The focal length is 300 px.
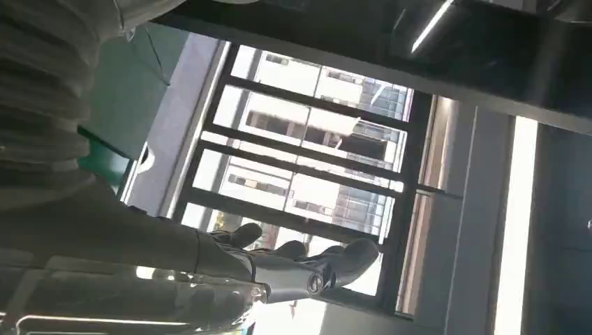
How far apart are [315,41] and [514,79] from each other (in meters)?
0.271

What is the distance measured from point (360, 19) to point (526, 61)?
0.751 feet

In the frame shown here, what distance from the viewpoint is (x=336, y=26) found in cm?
40.7

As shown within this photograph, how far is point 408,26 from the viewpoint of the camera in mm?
403

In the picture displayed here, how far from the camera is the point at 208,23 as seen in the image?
0.409 metres

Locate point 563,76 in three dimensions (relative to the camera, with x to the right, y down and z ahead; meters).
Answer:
(0.354, -0.124, 0.397)

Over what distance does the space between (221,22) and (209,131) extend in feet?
10.201

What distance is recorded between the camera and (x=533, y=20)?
0.399m

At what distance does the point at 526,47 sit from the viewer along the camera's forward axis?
0.399 metres

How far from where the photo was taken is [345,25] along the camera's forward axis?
0.406m

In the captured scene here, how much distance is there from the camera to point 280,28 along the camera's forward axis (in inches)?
16.01

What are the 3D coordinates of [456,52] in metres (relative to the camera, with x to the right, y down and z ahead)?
(0.214, -0.157, 0.402)

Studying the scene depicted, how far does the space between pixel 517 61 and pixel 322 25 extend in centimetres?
26.5

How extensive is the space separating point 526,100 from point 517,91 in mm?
17

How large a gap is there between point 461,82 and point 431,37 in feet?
0.237

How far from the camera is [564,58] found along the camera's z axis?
39.7 centimetres

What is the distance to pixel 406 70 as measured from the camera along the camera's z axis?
1.328ft

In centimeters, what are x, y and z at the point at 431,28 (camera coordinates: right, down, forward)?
(18.1, -19.0, 40.2)
